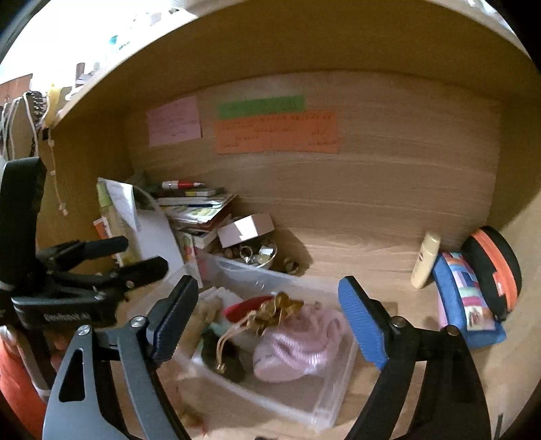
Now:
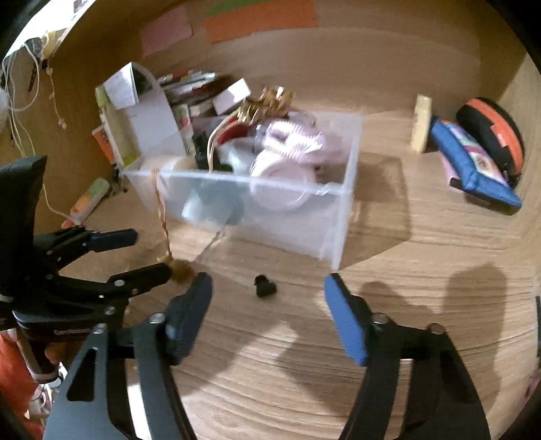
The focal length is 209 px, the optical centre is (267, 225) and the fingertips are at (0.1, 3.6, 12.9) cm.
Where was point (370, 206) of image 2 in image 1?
[359, 378]
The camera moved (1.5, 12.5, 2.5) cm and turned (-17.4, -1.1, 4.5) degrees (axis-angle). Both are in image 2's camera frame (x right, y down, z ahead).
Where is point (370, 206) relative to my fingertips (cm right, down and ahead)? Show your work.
Same point in image 1: (359, 378)
Lens distortion: too large to triangulate
Depth ≈ 20.3 cm
Right of the camera ≈ 10.9 cm
Down from the camera ≈ -2.0 cm
From the fingertips = (right, down, depth) - fingertips = (10.9, -2.0, 20.3) - (0.1, 3.6, 12.9) = (10.8, -5.6, 7.4) cm
Between the fingers? no
